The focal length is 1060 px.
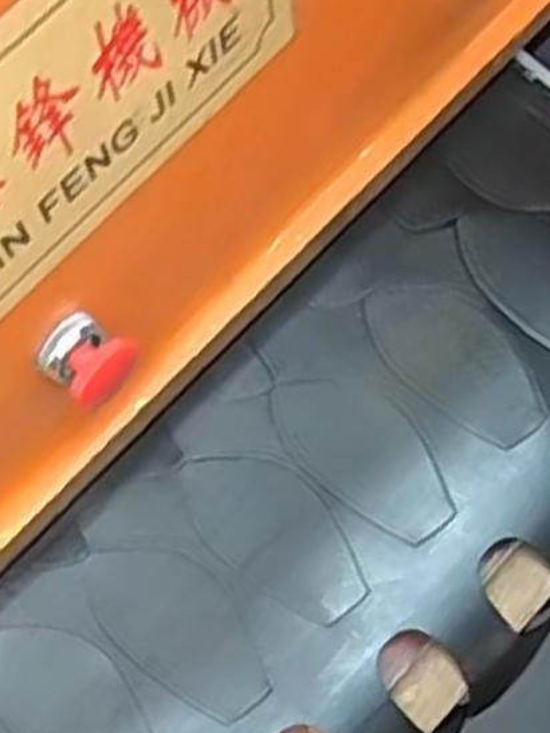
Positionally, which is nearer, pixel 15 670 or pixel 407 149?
pixel 15 670

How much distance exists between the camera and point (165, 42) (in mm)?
407

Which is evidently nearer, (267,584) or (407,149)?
(267,584)

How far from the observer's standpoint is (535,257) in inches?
24.89

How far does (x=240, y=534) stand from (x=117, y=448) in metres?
0.08

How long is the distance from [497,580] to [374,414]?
11.8 centimetres

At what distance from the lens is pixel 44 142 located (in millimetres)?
388

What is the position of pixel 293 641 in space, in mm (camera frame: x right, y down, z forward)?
(10, 148, 556)

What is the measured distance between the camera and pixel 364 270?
64.4 cm

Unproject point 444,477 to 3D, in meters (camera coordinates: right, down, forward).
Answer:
(0.095, 0.063, 0.587)

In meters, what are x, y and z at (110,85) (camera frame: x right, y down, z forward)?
(-0.057, -0.096, 0.399)

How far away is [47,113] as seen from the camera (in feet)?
1.25

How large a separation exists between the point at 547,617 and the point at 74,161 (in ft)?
1.17

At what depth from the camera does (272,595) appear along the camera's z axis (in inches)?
22.18

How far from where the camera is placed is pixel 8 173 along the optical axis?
1.255 ft

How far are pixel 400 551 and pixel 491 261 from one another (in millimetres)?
179

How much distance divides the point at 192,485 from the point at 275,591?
2.99 inches

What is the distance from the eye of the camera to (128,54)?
1.298ft

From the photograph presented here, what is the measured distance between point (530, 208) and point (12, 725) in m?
0.42

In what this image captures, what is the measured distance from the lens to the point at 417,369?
0.61m
